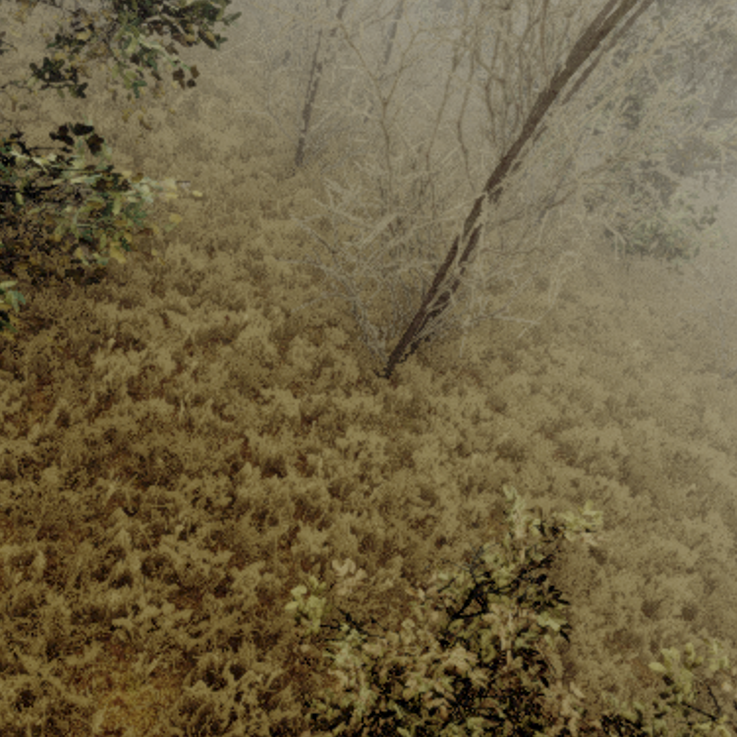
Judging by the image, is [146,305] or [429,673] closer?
[429,673]

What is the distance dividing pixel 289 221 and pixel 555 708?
862 centimetres

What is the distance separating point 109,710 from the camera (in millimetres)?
5169

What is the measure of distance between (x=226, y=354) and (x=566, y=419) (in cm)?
517

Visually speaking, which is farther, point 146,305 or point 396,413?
point 396,413

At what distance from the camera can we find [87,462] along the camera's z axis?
6.45 m

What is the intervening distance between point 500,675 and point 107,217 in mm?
4970

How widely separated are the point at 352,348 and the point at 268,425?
2.18 metres

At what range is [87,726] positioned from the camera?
16.3 ft

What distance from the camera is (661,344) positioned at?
12177 mm

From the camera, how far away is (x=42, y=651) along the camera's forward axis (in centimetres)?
508

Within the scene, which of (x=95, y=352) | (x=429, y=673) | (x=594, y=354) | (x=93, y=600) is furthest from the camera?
(x=594, y=354)

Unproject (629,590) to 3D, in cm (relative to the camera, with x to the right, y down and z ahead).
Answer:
(287, 240, 694)

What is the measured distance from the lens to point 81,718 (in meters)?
4.77

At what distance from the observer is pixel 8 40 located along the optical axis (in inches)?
496

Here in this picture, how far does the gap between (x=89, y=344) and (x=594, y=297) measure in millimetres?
9223

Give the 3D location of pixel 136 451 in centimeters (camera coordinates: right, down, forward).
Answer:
(-222, 76, 635)

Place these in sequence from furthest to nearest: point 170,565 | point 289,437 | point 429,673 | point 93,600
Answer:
point 289,437 > point 170,565 > point 93,600 > point 429,673

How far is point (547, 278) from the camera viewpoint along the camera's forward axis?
1267 cm

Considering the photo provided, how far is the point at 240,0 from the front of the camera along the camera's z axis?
14838 millimetres

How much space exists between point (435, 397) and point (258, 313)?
8.84 feet

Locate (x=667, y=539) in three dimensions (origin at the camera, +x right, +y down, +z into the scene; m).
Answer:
(3.95, 2.22, 8.25)

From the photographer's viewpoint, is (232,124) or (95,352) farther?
(232,124)
